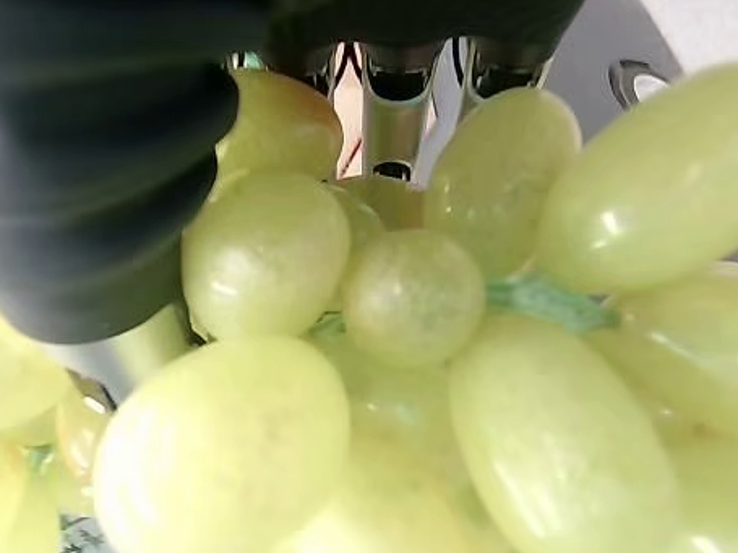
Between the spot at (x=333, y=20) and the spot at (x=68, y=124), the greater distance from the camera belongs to the spot at (x=333, y=20).
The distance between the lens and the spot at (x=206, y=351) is 71 mm.
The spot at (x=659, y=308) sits 89 mm from the camera.
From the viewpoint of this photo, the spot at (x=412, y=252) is 85 mm away.
